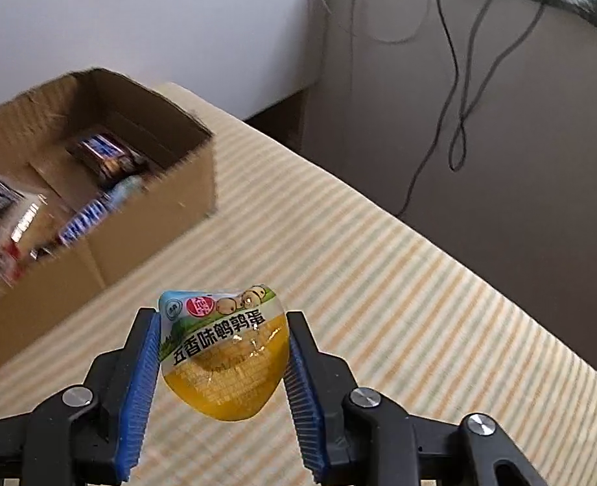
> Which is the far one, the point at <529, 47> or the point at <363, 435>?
point at <529, 47>
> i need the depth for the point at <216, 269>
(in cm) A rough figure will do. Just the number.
25
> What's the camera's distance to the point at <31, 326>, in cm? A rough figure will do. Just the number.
18
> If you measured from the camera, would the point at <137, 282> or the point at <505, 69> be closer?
point at <137, 282>
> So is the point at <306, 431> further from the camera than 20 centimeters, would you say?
nope
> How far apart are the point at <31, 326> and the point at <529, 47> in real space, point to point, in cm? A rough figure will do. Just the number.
56
